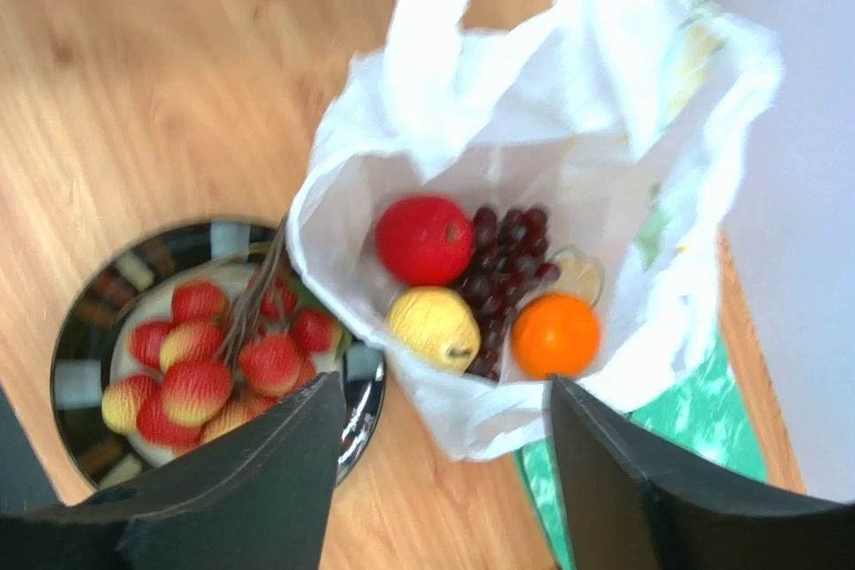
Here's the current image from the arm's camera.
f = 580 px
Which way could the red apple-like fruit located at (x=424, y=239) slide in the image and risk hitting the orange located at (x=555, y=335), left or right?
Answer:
right
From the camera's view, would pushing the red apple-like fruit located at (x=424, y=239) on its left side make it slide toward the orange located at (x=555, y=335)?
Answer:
yes
